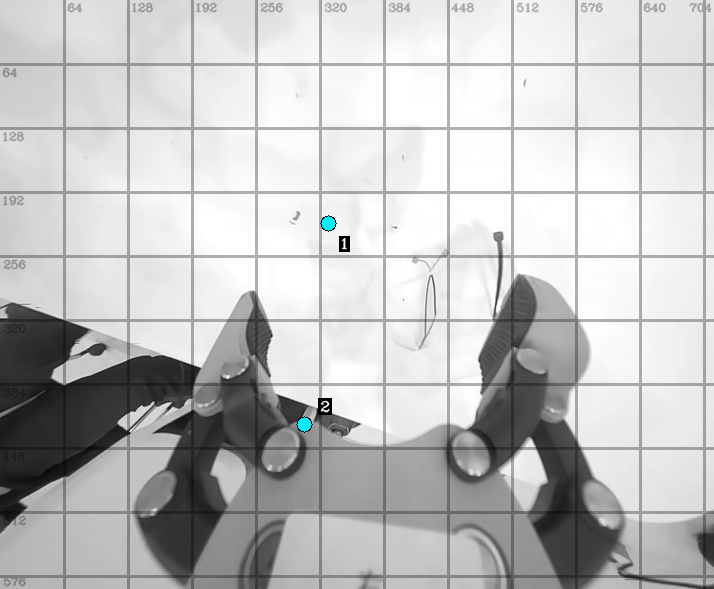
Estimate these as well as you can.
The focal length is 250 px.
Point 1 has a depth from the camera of 19.2 cm.
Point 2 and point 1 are 15.2 cm apart.
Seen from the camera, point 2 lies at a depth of 6.3 cm.
